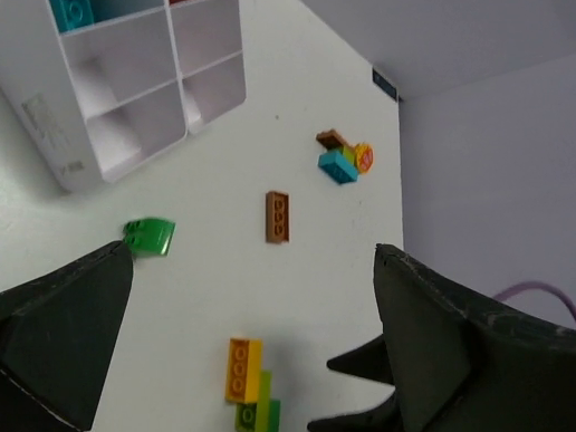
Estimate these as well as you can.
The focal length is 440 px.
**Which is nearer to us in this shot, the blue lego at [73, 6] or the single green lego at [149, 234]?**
the blue lego

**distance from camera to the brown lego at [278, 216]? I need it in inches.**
22.2 in

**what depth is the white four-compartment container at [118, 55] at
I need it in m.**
0.366 m

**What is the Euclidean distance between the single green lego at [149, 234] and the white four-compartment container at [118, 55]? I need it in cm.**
15.8 cm

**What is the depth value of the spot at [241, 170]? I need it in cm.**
53.5 cm

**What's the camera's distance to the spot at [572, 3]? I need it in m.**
0.683 m

